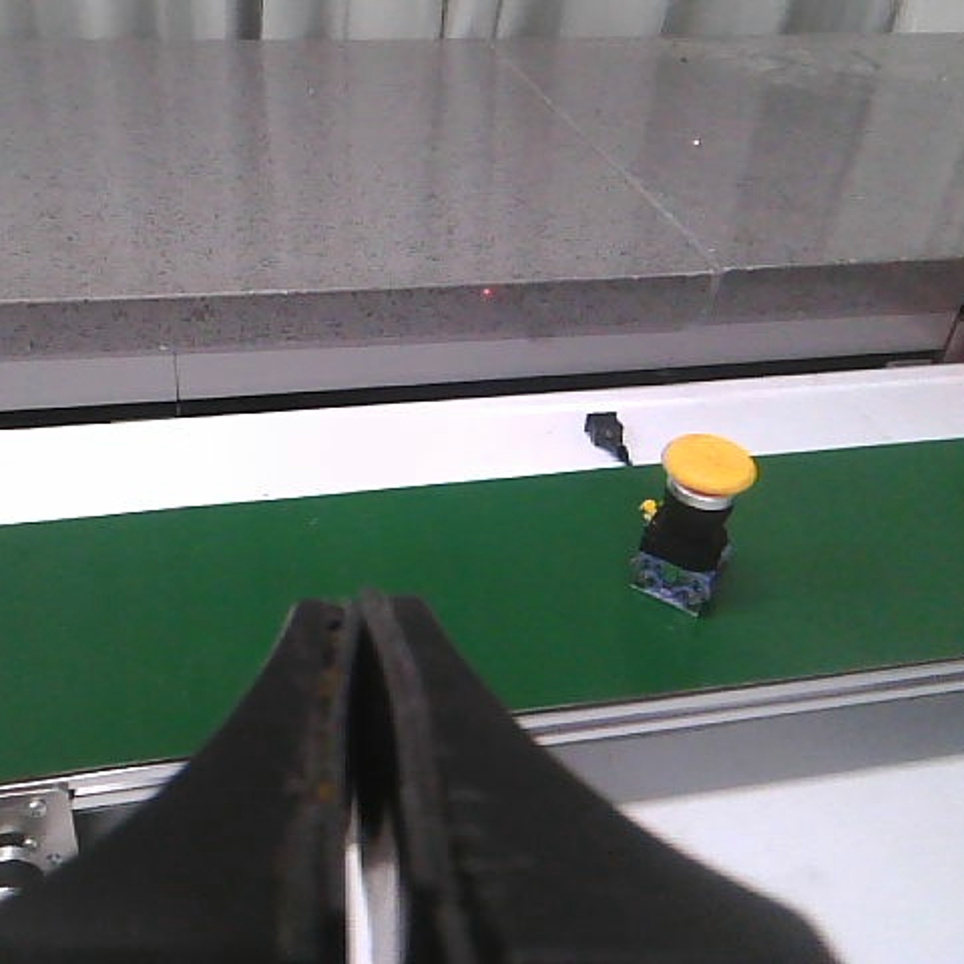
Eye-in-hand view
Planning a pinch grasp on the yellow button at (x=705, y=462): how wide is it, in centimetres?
about 3.7 cm
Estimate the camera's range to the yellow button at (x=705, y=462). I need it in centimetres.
about 41.7 cm
